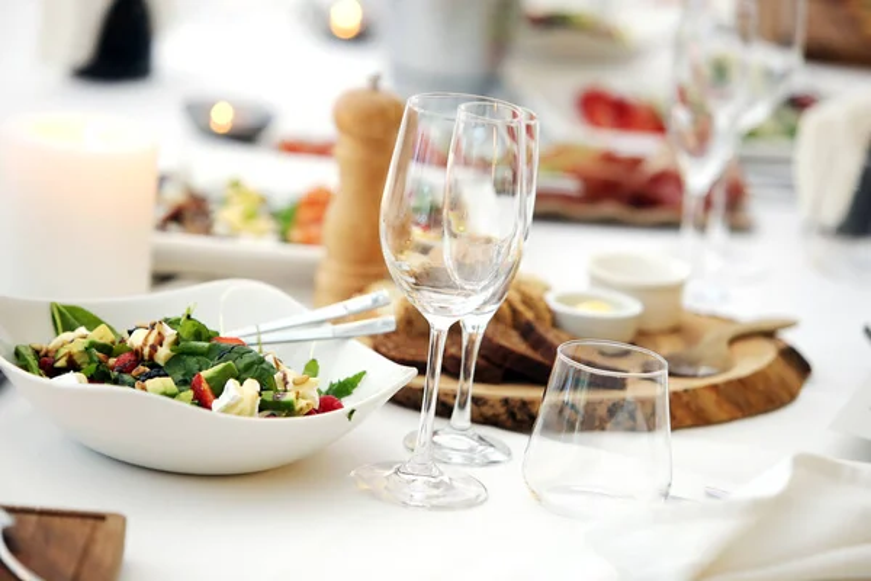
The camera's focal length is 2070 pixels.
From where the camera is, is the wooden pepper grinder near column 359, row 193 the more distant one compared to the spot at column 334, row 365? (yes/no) yes
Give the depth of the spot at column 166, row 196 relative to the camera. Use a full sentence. From the viewpoint of this photo, the spot at column 166, row 196 is 1.55 m away.
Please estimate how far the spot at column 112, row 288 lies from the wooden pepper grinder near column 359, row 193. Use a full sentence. A string stretched from the spot at column 112, row 288 to the wooden pepper grinder near column 359, row 193 would measure 0.18 m.
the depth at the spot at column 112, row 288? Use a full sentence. The distance from the camera to the spot at column 112, row 288 is 1.34 m.
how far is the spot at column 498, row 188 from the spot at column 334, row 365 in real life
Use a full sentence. The real-world distance between the spot at column 334, row 365 and the spot at column 498, row 188 is approximately 0.17 m.
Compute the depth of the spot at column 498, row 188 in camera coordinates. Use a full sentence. Looking through the camera, the spot at column 498, row 188 is about 1.10 m away.
